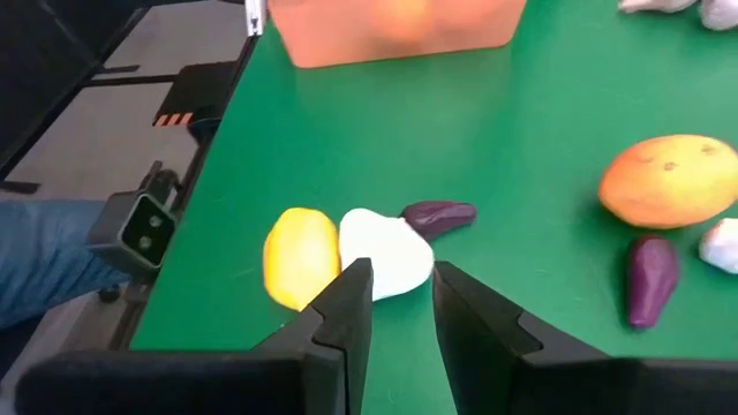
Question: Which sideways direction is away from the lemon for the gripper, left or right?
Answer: right

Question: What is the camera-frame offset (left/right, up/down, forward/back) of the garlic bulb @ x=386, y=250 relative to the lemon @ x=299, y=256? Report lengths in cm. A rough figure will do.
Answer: right by 5 centimeters / up by 0 centimeters / back by 0 centimeters

